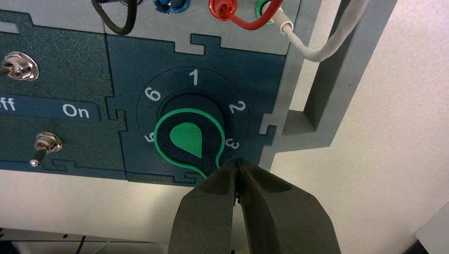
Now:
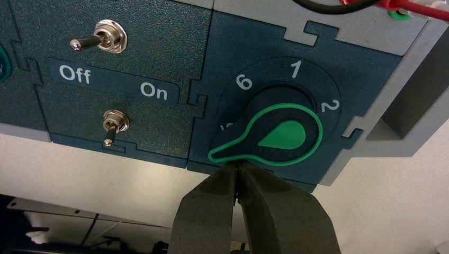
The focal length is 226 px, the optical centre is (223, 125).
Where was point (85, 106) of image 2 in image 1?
[17, 131]
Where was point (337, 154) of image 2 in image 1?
[261, 151]
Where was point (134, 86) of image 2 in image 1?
[57, 108]
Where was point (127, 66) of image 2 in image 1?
[45, 91]
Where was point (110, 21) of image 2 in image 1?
[17, 53]
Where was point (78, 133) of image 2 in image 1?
[17, 157]
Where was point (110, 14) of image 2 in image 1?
[16, 46]
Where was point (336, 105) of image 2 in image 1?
[243, 105]
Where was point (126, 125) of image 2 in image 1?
[59, 145]
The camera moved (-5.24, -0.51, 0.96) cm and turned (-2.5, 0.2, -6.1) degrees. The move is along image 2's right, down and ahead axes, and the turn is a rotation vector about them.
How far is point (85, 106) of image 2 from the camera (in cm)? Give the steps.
Match in image 1: (17, 131)
Lens distortion: small
With the camera's turn undone = (17, 131) rotated by (2.5, -0.2, 6.1) degrees = (16, 99)
Parallax in x = 16 - 85 = -69 px
Pixels from centre = 16 - 223 = -207 px
Depth = (focal length * move right - pixels from centre * move ahead) / parallax = (226 * (-5.24) - (-207) * 0.96) / (-69) = (-1184.24 - (-198.72)) / (-69) = -985.52 / (-69) = 14.3 cm
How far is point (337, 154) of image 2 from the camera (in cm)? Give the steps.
Match in image 1: (261, 151)
Lens distortion: small
With the camera's turn undone = (261, 151) rotated by (2.5, -0.2, 6.1) degrees = (258, 145)
Parallax in x = 258 - 337 = -79 px
Pixels from centre = 258 - 223 = 35 px
Depth = (focal length * move right - pixels from centre * move ahead) / parallax = (226 * (-5.24) - 35 * 0.96) / (-79) = (-1184.24 - 33.6) / (-79) = -1217.84 / (-79) = 15.4 cm
